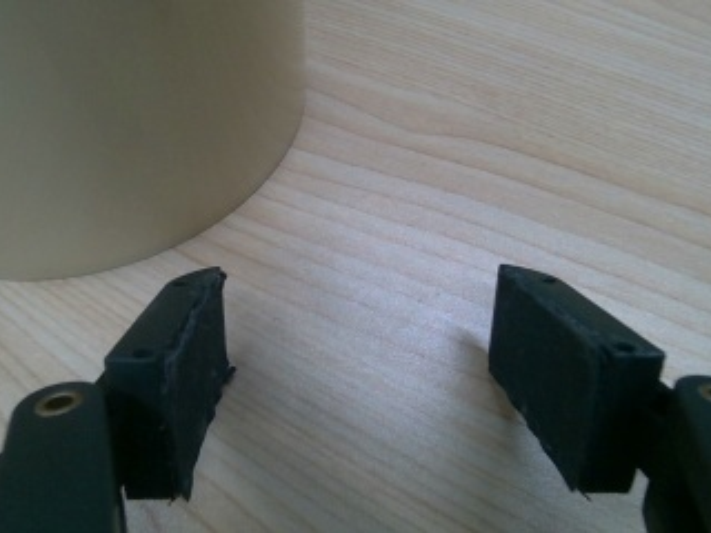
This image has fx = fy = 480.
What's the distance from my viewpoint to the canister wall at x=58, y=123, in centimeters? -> Around 7.8 cm.
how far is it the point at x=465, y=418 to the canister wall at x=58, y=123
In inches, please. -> 3.8 in
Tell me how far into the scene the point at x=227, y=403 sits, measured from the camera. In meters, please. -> The depth is 0.102 m.
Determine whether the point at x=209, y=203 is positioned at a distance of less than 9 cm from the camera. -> no
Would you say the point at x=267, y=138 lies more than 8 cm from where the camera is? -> yes
